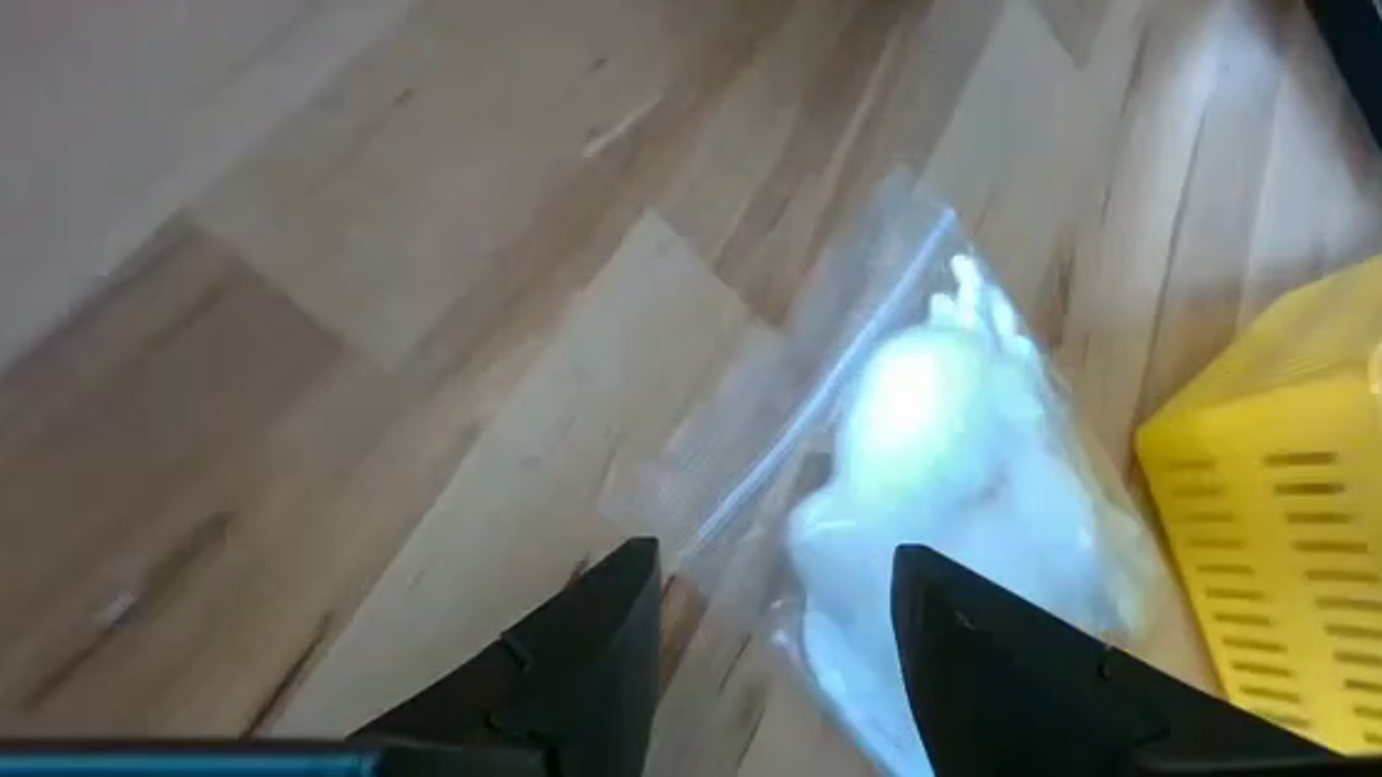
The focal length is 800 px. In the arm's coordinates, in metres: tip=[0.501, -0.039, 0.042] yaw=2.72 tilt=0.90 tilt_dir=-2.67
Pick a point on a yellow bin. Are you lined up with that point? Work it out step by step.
Yellow bin: pixel (1346, 638)
Where the gripper would land, going straight down: (696, 601)
Gap right in the image ≈ 0.150 m
Gap up in the image ≈ -0.002 m
Image right, in the arm's axes = (cos(yaw), sin(yaw)) = (cos(2.72), sin(2.72)) = (-0.912, 0.409)
Image up, in the arm's axes = (-sin(yaw), cos(yaw)) = (-0.409, -0.912)
Move = gap right * image right + gap up * image up = 0.150 * (-0.912, 0.409) + (-0.002) * (-0.409, -0.912) = (-0.136, 0.063) m
New position = tip + move = (0.501, -0.039) + (-0.136, 0.063) = (0.365, 0.024) m
Length of the move = sqrt((-0.136)^2 + 0.063^2) = 0.150 m
Lined up (within 0.02 m)? 0.150 >= 0.02, so no
